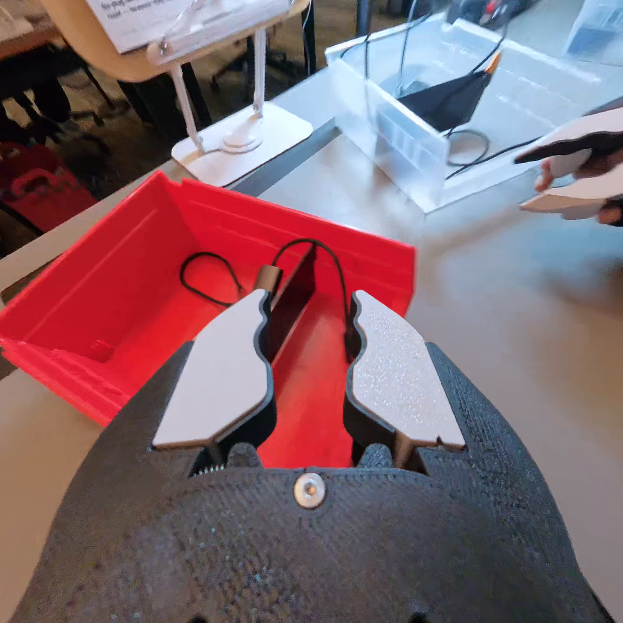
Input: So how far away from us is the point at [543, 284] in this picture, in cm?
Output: Estimated at 29.9 cm.
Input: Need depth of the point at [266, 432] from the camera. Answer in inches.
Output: It's about 3.0 in away.
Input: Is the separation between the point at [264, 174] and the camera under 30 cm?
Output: no
